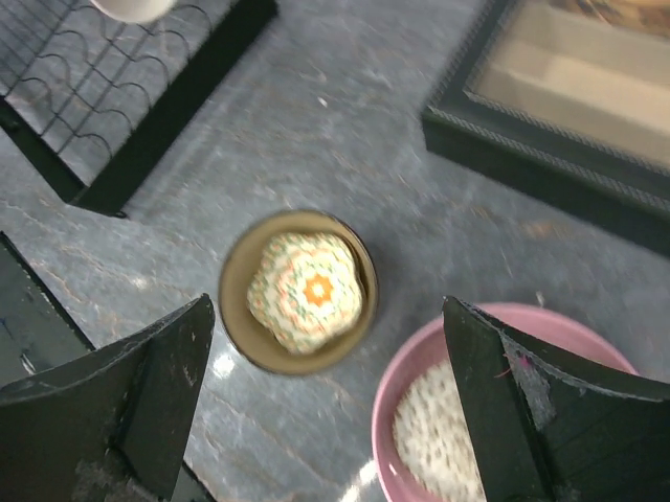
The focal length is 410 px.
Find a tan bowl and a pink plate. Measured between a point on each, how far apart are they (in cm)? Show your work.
Tan bowl: pixel (257, 344), depth ≈ 32.3 cm
Pink plate: pixel (424, 349), depth ≈ 32.2 cm
Offset in the image plane ≈ 13.2 cm
Depth offset = 32.3 − 32.2 = 0.1 cm
Distance = √(offset in the image plane² + depth offset²) = √(13.2² + 0.1²) = 13.2 cm
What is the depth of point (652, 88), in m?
0.292
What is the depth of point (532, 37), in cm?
29.9
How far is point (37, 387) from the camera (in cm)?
7.4
